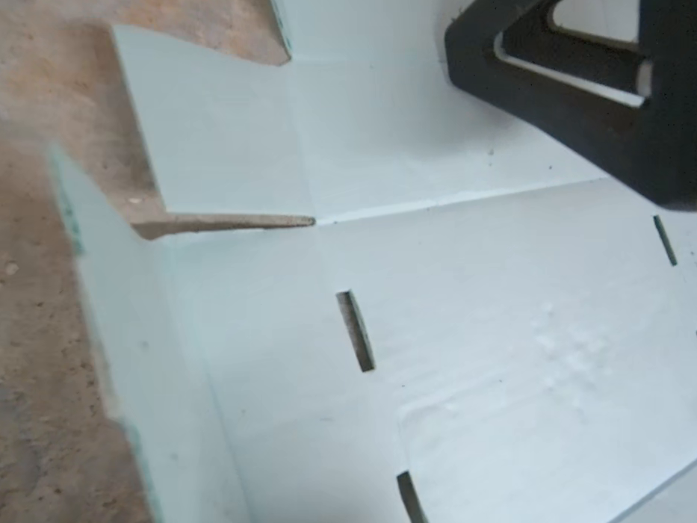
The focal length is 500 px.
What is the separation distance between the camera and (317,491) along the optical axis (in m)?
0.114

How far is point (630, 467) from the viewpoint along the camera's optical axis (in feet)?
0.531

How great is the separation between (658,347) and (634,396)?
0.023m

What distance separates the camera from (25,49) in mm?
110

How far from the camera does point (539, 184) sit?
16.8 centimetres

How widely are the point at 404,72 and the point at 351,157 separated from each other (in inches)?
1.21

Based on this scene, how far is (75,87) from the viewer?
11.3 cm

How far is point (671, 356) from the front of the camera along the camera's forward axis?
0.183 metres

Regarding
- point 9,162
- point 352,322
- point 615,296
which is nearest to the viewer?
point 9,162

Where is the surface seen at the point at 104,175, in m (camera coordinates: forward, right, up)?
(0.112, -0.053, 0.017)

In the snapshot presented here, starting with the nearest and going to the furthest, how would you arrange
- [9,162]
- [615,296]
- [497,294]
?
1. [9,162]
2. [497,294]
3. [615,296]

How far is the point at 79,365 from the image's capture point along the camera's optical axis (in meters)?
0.102

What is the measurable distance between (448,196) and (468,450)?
0.068m

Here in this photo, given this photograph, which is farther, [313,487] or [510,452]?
[510,452]

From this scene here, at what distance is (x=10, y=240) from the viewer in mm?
101

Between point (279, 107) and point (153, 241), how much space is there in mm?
45

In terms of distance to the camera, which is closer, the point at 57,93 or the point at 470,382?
the point at 57,93

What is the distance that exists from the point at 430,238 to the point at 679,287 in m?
0.117

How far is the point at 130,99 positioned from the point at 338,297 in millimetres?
63

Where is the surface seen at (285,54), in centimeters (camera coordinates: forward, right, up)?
(13.7, -1.6, 4.8)

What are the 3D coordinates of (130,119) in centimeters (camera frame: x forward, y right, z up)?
(11.7, -4.9, 2.9)

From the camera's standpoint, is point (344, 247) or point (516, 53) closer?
point (344, 247)

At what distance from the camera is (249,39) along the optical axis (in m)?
0.134
